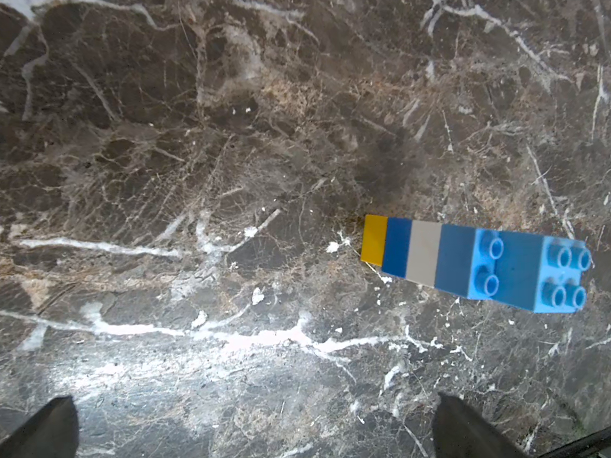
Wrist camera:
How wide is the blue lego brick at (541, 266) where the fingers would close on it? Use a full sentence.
The estimated width of the blue lego brick at (541, 266) is 0.037 m.
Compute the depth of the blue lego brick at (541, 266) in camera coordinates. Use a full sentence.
Measured from the camera, the blue lego brick at (541, 266) is 0.155 m away.
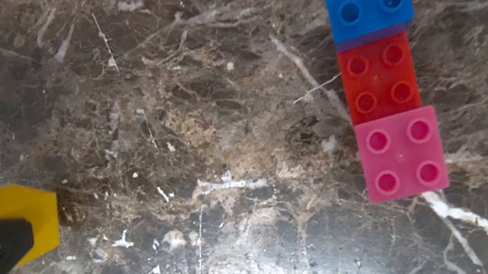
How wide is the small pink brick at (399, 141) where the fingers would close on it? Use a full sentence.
The estimated width of the small pink brick at (399, 141) is 0.031 m.
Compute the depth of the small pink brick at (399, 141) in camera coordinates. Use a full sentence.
Measured from the camera, the small pink brick at (399, 141) is 0.134 m away.
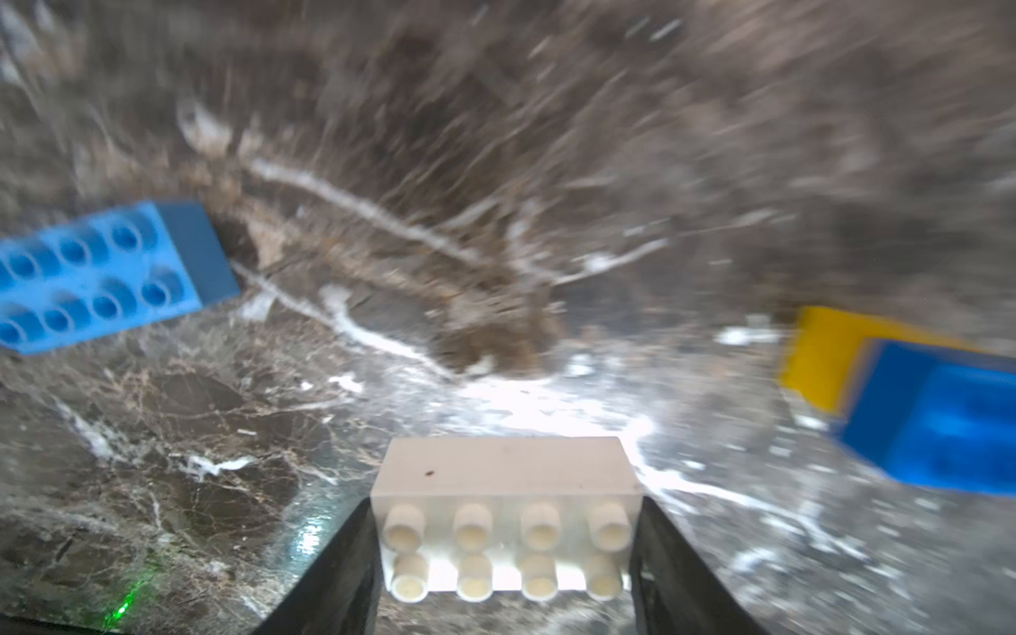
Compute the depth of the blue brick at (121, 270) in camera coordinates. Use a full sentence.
Measured from the camera, the blue brick at (121, 270) is 0.108 m away.
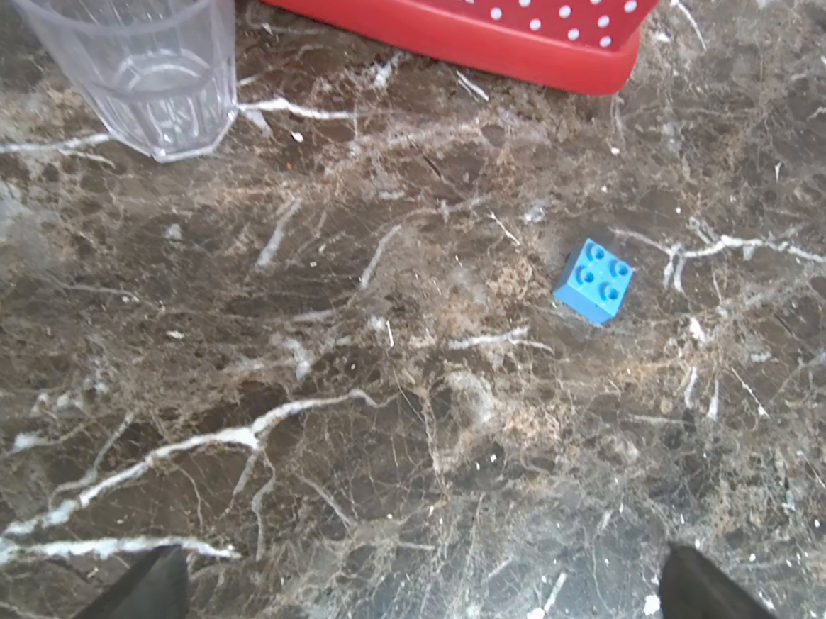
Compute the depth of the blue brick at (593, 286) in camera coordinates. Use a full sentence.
Measured from the camera, the blue brick at (593, 286) is 0.264 m away.
